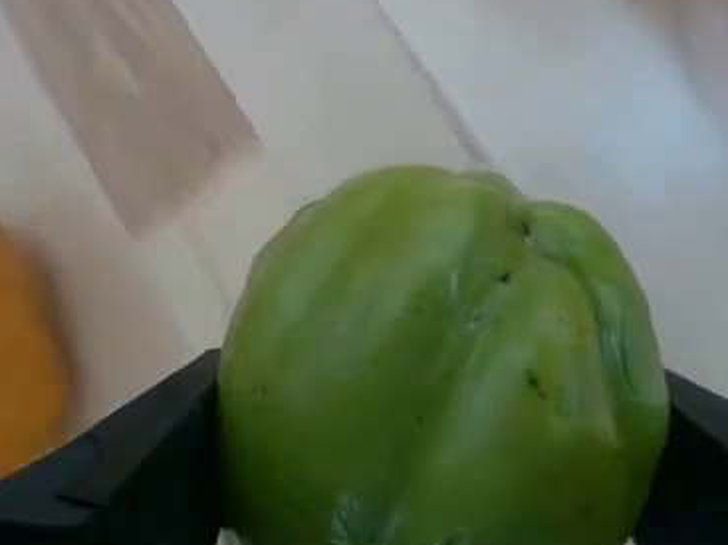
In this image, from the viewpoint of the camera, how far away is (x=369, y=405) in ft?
0.256

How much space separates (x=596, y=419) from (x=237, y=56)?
133 millimetres

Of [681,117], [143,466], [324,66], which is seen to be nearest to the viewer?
[143,466]

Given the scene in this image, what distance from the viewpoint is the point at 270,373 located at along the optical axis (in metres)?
0.083

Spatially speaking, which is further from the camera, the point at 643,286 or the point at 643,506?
the point at 643,286

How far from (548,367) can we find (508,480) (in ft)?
0.046

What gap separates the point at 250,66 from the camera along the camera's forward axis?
0.553 feet

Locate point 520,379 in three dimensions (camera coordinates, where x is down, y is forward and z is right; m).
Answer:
(0.013, 0.076, 0.018)

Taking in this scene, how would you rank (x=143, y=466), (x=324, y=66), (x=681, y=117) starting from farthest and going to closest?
(x=324, y=66) > (x=681, y=117) > (x=143, y=466)

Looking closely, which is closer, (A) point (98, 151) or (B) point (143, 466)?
(B) point (143, 466)

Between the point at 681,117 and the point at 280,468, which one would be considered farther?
the point at 681,117

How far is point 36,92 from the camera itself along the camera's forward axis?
0.188 meters

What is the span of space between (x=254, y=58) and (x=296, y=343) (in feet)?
0.360

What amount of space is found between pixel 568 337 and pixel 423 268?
19mm

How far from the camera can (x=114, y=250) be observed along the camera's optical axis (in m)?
0.180

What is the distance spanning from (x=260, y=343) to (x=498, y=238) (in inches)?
1.32

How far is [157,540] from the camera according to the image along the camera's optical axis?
73mm

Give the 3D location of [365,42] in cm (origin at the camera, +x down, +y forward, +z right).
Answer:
(-5.7, 16.0, 0.0)

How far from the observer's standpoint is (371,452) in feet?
0.258

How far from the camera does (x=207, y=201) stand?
172 mm

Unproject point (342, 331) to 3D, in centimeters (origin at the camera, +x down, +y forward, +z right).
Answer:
(0.7, 7.9, -0.3)

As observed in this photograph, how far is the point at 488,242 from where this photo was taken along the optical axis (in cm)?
8.0

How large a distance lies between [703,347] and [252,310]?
101mm
